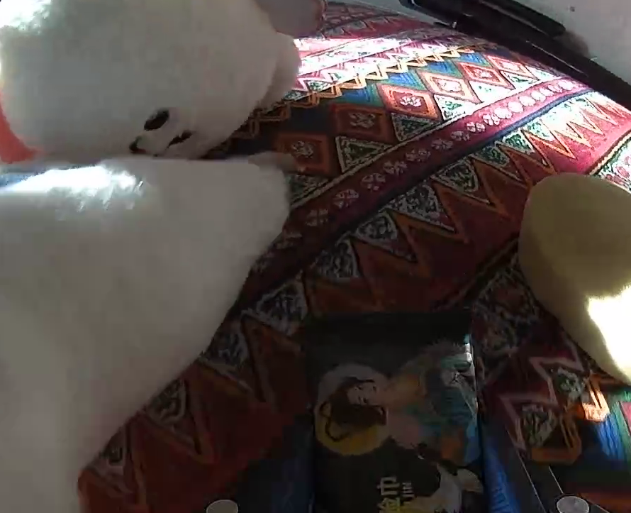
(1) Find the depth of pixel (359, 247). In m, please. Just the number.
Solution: 0.195
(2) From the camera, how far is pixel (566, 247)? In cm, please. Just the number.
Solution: 15.7
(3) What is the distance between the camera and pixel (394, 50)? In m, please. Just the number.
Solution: 0.353
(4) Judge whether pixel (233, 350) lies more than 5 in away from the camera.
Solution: yes
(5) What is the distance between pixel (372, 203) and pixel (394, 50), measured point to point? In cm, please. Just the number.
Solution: 21.4
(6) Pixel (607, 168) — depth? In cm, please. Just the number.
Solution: 23.1
